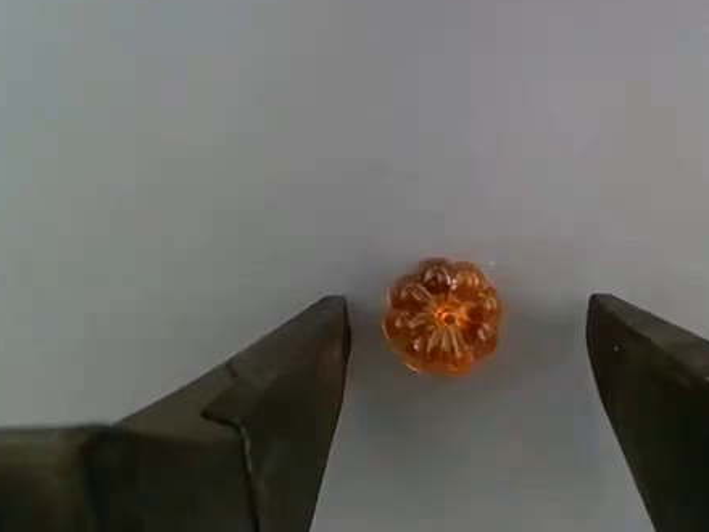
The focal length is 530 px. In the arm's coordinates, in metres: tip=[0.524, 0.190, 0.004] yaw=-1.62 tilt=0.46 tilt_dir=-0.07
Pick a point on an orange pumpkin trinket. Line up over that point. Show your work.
Orange pumpkin trinket: at (443, 316)
Going straight down, the gripper lands at: (467, 329)
Offset right in the image ≈ -0.005 m
Offset up in the image ≈ 0.003 m
Image right, in the arm's axes = (cos(yaw), sin(yaw)) = (cos(-1.62), sin(-1.62)) = (-0.049, -0.999)
Image up, in the arm's axes = (-sin(yaw), cos(yaw)) = (0.999, -0.049)
Move = offset right × image right + offset up × image up = -0.005 × (-0.049, -0.999) + 0.003 × (0.999, -0.049) = (0.003, 0.005) m
New position = tip + move = (0.524, 0.190) + (0.003, 0.005) = (0.527, 0.195) m
Length of the move = √(0.003² + 0.005²) = 0.006 m
Lined up to begin with (within 0.02 m)? 0.006 < 0.02, so yes
